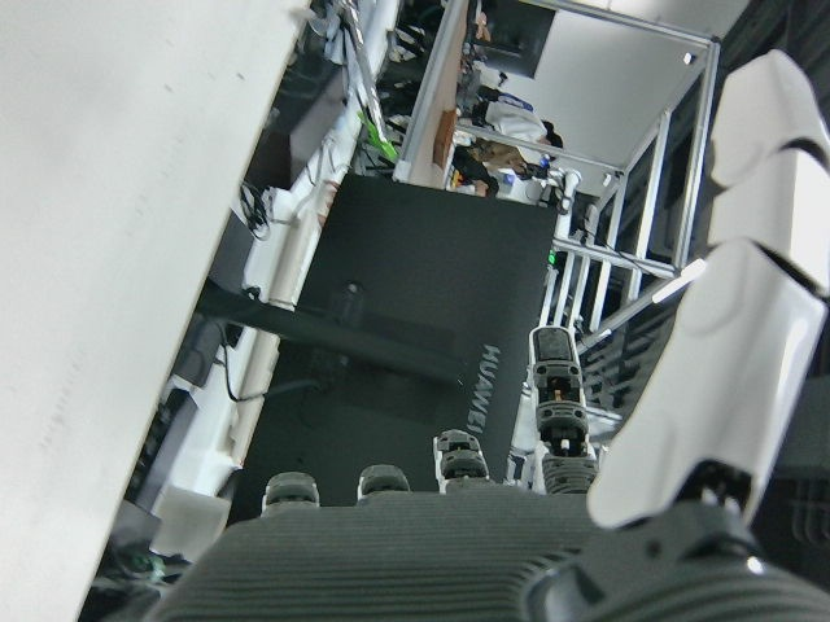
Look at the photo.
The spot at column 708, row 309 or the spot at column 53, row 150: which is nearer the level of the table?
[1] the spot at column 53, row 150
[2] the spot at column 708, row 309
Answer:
[1] the spot at column 53, row 150
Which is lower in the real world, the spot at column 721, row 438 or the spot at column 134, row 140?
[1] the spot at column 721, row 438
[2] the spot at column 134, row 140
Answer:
[2] the spot at column 134, row 140
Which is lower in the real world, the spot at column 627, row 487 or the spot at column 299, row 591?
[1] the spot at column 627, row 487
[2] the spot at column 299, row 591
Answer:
[2] the spot at column 299, row 591
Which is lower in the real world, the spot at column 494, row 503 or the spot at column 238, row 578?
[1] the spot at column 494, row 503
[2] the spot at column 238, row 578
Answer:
[2] the spot at column 238, row 578
